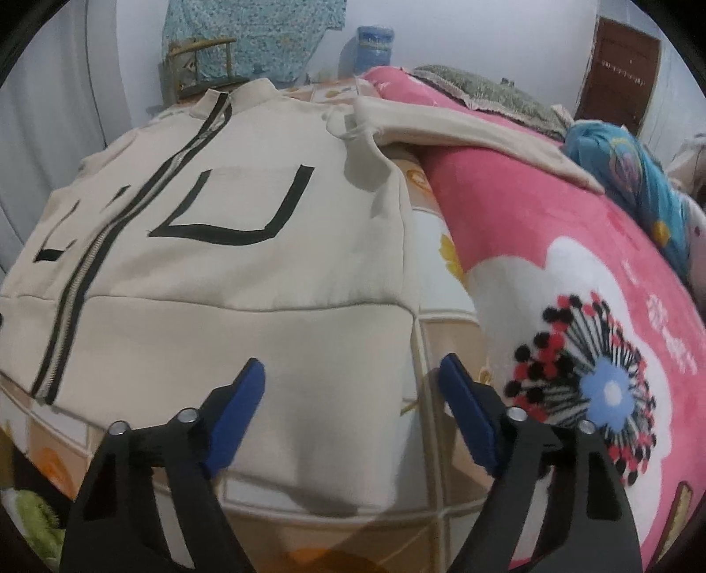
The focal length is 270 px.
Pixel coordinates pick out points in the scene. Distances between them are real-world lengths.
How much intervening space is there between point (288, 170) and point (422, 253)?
0.529ft

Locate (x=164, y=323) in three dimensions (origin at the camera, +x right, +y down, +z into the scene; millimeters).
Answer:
(-109, 19, 132)

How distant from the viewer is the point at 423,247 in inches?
6.81

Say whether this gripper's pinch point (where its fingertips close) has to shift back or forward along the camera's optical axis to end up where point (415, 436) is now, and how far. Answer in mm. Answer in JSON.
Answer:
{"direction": "back", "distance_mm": 28}

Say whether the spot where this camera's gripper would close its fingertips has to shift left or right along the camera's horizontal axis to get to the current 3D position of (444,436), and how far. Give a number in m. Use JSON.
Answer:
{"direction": "right", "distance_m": 0.040}

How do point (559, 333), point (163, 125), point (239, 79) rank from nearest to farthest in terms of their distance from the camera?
point (559, 333) < point (163, 125) < point (239, 79)

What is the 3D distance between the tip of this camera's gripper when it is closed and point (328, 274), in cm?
5.0

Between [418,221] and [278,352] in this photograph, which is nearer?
[278,352]

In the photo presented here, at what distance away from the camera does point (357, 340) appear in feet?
0.375

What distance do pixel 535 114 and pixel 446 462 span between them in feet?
2.807

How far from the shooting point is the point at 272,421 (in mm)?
103

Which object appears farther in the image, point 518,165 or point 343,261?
point 518,165

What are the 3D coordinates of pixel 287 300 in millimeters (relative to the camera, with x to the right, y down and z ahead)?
(-33, 5, 140)

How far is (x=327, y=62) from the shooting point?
1.450 metres

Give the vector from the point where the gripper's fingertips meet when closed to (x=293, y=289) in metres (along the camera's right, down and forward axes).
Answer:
(-0.031, -0.037, 0.015)

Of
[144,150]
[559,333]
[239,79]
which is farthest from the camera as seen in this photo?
[239,79]

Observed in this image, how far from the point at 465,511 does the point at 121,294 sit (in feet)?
0.777

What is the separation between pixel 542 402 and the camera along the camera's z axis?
111 mm

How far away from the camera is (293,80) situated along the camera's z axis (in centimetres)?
149.9

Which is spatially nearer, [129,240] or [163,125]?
[129,240]

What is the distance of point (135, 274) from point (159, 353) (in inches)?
2.71

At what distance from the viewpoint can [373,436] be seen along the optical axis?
3.35 inches

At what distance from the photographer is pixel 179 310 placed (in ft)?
0.449

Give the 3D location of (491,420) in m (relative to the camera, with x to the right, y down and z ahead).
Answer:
(0.044, 0.040, 0.069)

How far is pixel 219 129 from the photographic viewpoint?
33.0 cm

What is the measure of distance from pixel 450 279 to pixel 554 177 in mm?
259
